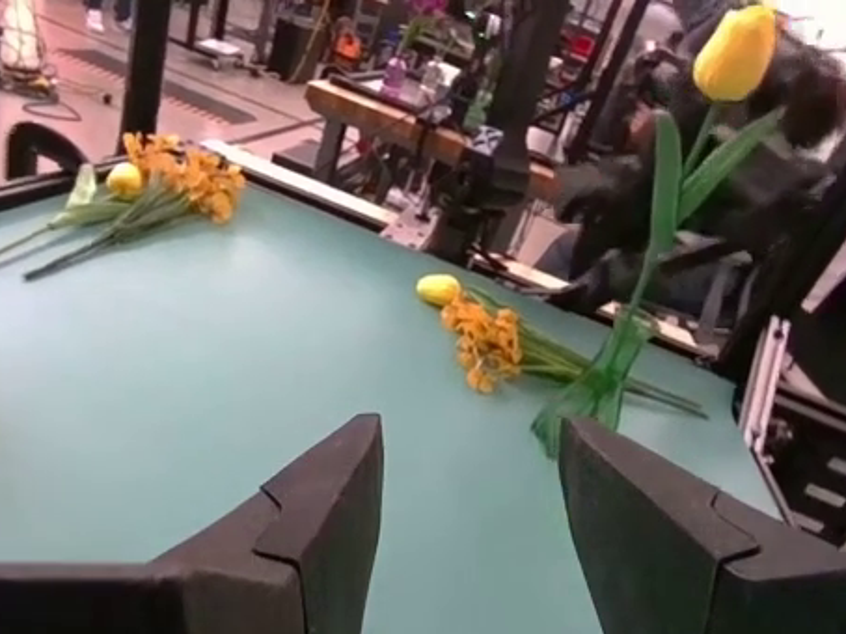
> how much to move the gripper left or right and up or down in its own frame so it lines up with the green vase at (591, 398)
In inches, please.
right by 4.9 inches, down by 6.1 inches
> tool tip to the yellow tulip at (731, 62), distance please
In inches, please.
~15.9 inches
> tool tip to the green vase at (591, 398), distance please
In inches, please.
~15.8 inches
